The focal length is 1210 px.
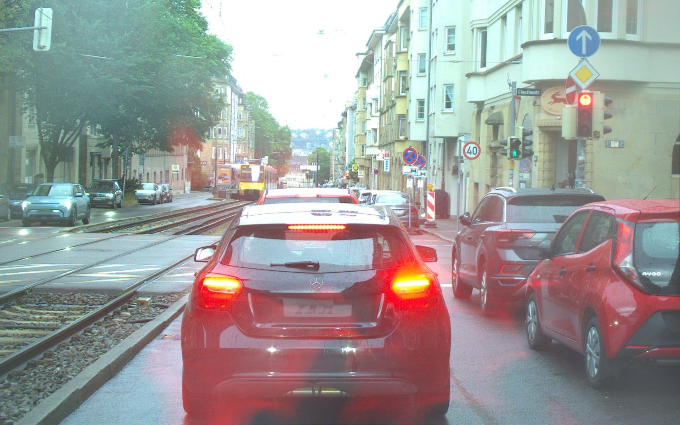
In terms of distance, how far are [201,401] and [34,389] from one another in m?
2.22

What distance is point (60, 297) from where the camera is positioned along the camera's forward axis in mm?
16646

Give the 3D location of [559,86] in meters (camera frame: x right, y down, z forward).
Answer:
(6.42, -3.49, 35.19)

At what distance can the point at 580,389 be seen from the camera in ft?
31.0

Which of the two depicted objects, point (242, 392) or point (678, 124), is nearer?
point (242, 392)

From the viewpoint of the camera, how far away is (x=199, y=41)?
74.3 m

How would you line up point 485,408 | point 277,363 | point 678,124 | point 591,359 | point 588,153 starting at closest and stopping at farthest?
1. point 277,363
2. point 485,408
3. point 591,359
4. point 678,124
5. point 588,153

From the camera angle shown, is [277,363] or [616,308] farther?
[616,308]

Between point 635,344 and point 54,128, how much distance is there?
52.8m

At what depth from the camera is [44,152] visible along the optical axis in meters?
71.3

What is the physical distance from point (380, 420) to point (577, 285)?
3.09 metres

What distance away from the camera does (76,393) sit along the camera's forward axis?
8.62m

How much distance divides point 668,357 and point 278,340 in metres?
3.15

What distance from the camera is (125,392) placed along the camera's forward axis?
9217 mm

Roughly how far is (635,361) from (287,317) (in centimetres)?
290

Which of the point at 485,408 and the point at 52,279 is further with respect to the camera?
the point at 52,279

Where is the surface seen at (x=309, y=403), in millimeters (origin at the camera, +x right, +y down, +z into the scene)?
(-196, 1338, 8364)

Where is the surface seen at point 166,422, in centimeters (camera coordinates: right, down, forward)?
(-112, 140, 795)

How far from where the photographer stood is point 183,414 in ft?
26.3

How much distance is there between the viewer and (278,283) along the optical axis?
24.9 feet

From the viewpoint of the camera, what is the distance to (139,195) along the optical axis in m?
78.0

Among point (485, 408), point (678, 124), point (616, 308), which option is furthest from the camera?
point (678, 124)

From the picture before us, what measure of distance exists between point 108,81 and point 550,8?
2537cm
